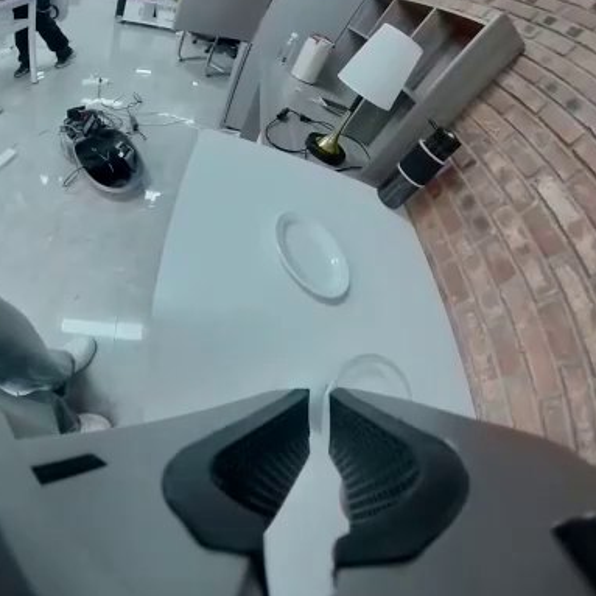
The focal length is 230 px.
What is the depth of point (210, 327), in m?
0.263
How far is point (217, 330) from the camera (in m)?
0.265
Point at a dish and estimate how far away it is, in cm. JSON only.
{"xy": [315, 257], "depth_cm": 40.2}
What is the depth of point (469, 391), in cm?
44.1
